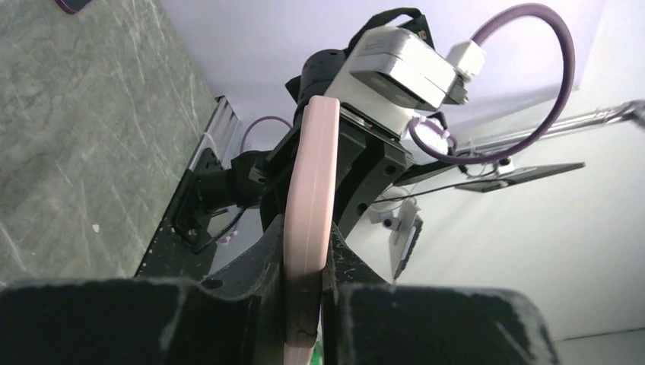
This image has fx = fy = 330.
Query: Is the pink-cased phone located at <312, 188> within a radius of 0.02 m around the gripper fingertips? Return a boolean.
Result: False
